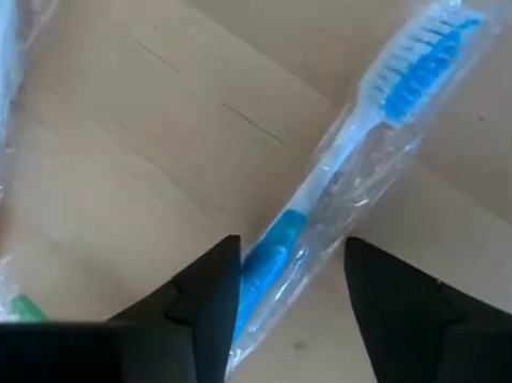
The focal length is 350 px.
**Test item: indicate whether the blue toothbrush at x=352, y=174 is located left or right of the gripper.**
right

